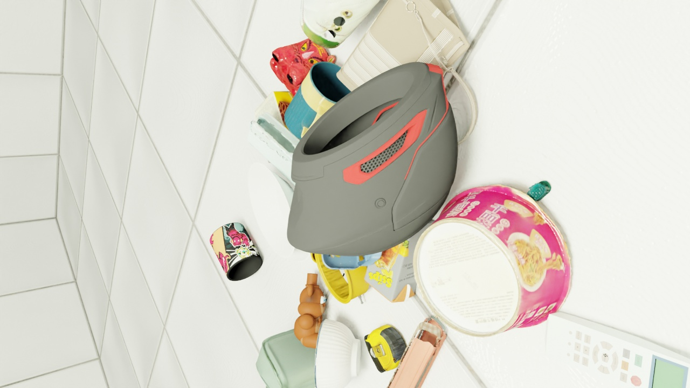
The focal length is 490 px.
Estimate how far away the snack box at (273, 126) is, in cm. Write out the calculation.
Endpoints: (274, 91), (289, 171)
True size ≈ 14.6 cm
Apparent size = √((289 − 274)² + (171 − 91)²) = 81 px
Depth = focal length × true size / apparent size = 490 × 14.6 / 81 = 88.3 cm
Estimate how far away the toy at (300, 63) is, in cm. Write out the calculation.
Endpoints: (279, 80), (322, 47)
True size ≈ 9.2 cm
Apparent size = √((322 − 279)² + (80 − 47)²) = 54 px
Depth = focal length × true size / apparent size = 490 × 9.2 / 54 = 83.5 cm
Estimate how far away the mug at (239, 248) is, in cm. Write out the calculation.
Endpoints: (222, 226), (249, 276)
True size ≈ 12.6 cm
Apparent size = √((249 − 222)² + (276 − 226)²) = 57 px
Depth = focal length × true size / apparent size = 490 × 12.6 / 57 = 108.3 cm
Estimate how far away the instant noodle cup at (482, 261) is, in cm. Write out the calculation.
Endpoints: (413, 261), (570, 261)
True size ≈ 18.1 cm
Apparent size = 570 − 413 = 157 px
Depth = focal length × true size / apparent size = 490 × 18.1 / 157 = 56.5 cm
